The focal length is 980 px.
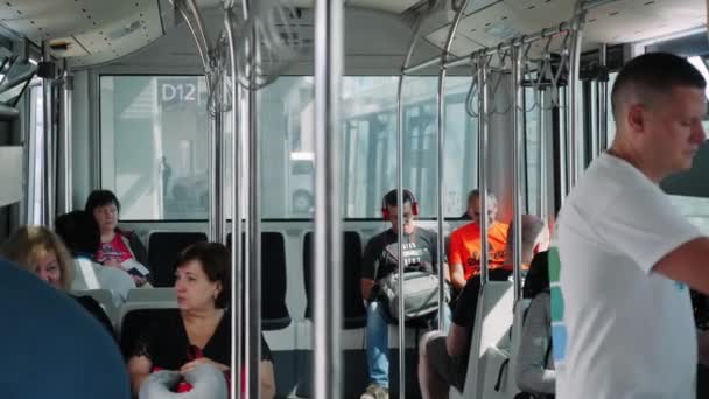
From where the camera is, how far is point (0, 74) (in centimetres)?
422

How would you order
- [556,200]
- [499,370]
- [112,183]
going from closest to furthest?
[499,370] → [556,200] → [112,183]

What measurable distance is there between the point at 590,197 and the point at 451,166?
5462 mm

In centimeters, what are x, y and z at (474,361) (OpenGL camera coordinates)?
(48, -65, -394)

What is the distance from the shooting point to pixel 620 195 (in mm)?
1655

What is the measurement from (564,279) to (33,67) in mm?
3707

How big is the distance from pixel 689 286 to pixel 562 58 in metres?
2.11

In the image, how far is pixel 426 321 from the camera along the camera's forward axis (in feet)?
18.0

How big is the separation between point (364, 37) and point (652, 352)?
537 centimetres

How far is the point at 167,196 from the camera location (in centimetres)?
702

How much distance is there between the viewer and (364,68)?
6.91 meters

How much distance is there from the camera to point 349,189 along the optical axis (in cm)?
709

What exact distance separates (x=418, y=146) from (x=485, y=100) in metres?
3.11

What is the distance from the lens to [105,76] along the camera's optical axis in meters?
6.88

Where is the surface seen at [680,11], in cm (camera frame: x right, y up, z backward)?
(128, 74, -388)

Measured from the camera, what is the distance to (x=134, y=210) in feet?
23.0

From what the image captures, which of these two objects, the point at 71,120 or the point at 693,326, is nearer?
the point at 693,326

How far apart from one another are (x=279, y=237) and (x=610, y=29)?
8.72 ft

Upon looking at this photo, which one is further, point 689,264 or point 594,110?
point 594,110

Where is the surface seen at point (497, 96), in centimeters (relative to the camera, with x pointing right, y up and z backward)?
(99, 72, -683)

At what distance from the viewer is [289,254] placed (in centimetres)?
684

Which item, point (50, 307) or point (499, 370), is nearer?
point (50, 307)

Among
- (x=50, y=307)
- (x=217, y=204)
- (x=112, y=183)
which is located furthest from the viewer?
(x=112, y=183)
